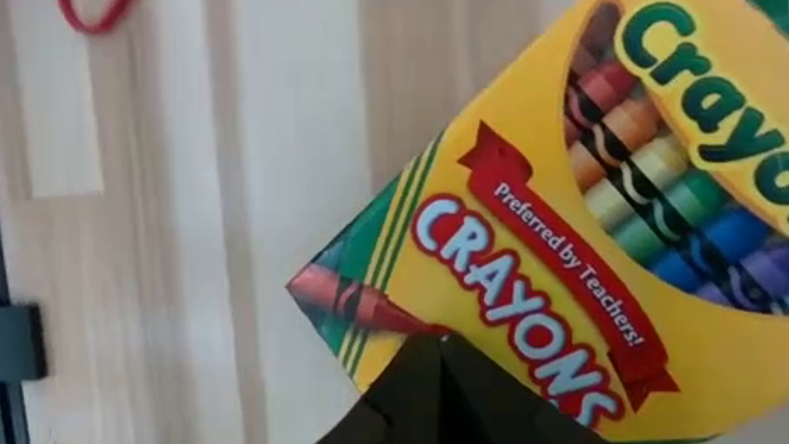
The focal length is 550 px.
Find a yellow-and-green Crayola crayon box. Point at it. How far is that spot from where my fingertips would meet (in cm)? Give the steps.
Where the fingertips would meet: at (436, 354), depth: about 10.9 cm
Yellow-and-green Crayola crayon box: at (647, 222), depth: about 9.1 cm
Forward = object depth - fingertip depth = 9.1 - 10.9 = -1.8 cm
Right of the fingertips: about 3.4 cm
Down from the fingertips: about -2.5 cm
Total distance = sqrt(forward^2 + right^2 + down^2) = sqrt((-1.8)^2 + 3.4^2 + (-2.5)^2) = 4.6 cm
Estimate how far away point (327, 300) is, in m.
0.112
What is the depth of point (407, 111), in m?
0.128
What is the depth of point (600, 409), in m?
0.098
